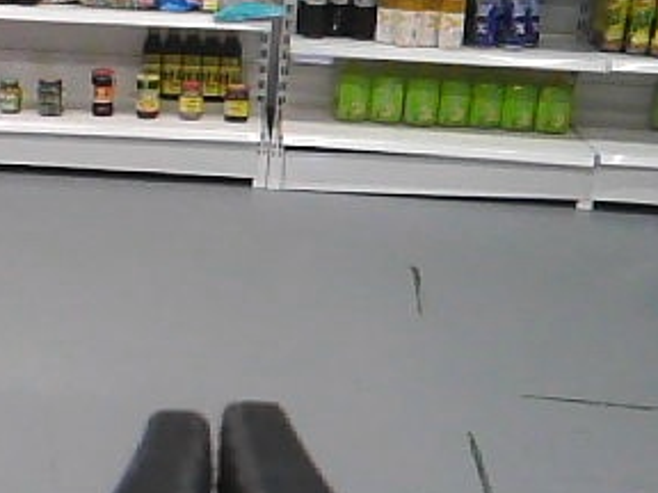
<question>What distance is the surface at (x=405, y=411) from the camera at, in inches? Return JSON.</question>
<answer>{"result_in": 84.3}</answer>
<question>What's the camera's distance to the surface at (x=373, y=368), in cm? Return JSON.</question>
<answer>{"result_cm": 229.3}</answer>
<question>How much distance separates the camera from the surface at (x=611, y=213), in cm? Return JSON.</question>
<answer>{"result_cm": 335.1}</answer>
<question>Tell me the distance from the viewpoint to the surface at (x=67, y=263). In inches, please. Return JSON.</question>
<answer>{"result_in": 104.0}</answer>
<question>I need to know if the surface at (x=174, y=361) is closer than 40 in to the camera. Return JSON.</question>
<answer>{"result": false}</answer>
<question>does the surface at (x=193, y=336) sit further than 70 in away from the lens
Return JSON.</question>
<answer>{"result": true}</answer>
